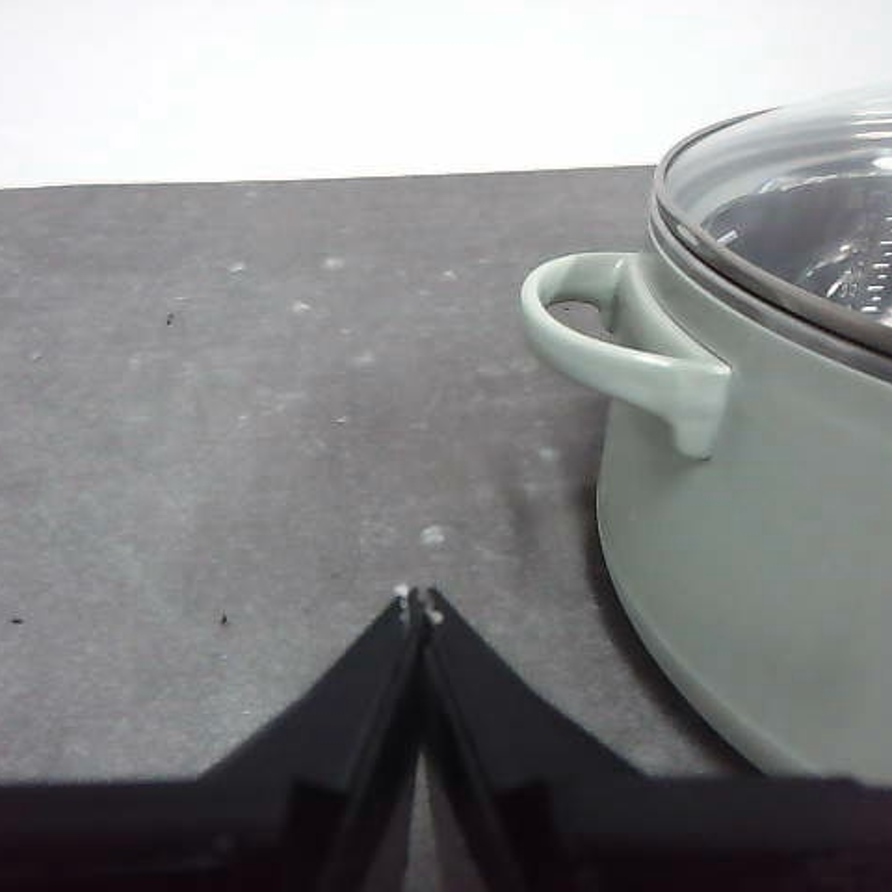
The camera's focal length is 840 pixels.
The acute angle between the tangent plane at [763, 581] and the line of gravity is 1 degree.
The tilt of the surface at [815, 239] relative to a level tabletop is 68 degrees.
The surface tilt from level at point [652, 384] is 88 degrees.
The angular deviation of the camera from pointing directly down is 56 degrees.
